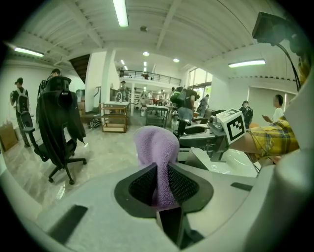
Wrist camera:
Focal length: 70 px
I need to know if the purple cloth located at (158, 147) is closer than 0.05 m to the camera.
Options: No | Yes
No
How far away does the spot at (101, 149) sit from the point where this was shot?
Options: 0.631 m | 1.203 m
1.203 m
